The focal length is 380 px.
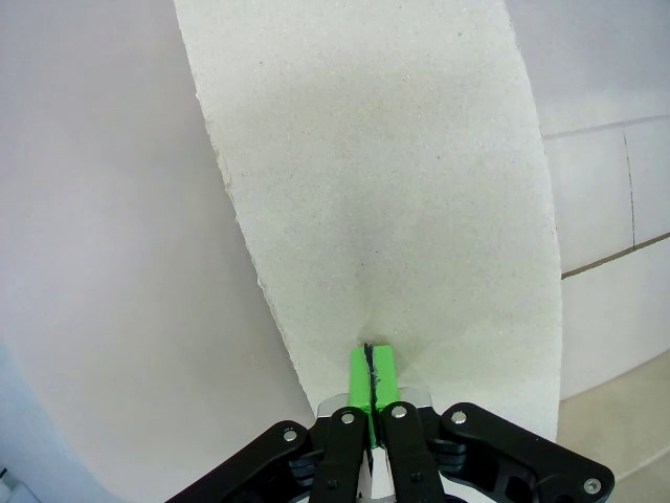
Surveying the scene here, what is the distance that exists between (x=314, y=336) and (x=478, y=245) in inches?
2.79

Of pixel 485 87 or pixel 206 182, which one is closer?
pixel 485 87

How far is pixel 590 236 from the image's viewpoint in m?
0.244

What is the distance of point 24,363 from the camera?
243 mm

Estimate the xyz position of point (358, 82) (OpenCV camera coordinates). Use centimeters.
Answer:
(1.0, -5.7, 11.4)

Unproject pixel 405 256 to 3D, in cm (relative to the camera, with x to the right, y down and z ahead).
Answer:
(2.7, -0.1, 13.1)

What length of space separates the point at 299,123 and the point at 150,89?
131 millimetres

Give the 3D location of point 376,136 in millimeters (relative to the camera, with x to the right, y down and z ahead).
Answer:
(16, -40, 119)

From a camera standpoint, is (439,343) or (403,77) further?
(439,343)

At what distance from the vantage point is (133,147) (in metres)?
0.201

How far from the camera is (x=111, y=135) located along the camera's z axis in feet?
0.647

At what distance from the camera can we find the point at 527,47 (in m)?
0.195

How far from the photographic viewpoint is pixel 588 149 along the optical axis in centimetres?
22.2

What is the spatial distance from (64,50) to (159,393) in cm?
25.3

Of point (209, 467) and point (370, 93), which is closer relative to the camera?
point (370, 93)

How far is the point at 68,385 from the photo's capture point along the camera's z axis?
0.252 m

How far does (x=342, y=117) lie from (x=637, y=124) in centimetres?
26.8

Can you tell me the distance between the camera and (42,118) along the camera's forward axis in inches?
7.40

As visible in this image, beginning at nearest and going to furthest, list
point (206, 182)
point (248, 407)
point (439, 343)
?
point (439, 343) → point (206, 182) → point (248, 407)

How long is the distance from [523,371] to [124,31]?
279 mm

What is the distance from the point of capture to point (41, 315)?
230 millimetres

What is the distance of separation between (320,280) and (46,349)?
25.4 centimetres

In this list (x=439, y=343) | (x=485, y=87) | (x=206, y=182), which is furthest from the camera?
(x=206, y=182)
